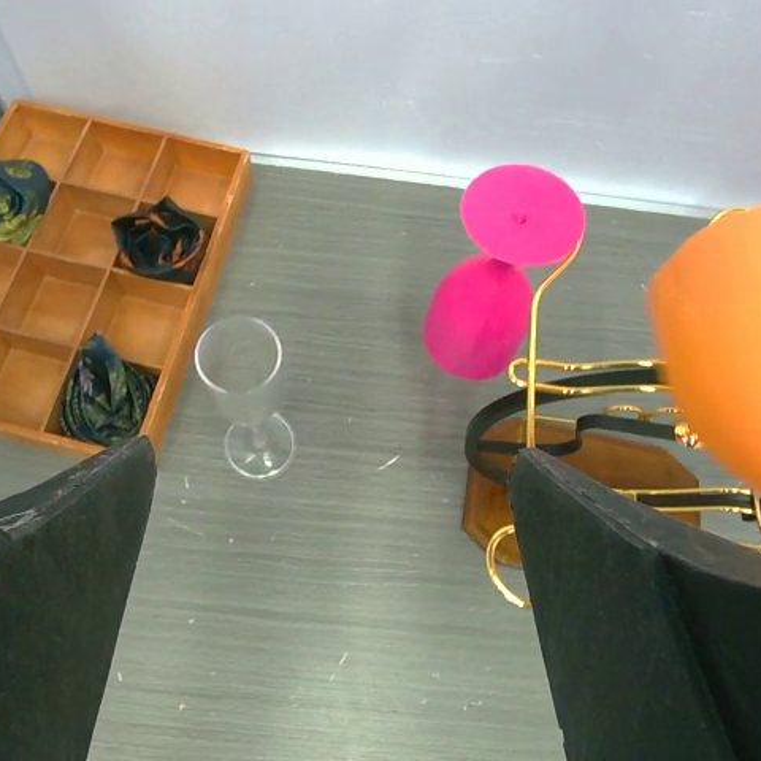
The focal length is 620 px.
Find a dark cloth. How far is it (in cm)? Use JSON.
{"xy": [160, 241], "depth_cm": 59.4}
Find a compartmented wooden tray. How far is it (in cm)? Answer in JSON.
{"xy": [38, 297], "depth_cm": 62.0}
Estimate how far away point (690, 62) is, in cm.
56.2
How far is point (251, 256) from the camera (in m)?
0.657
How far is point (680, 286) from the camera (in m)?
0.243
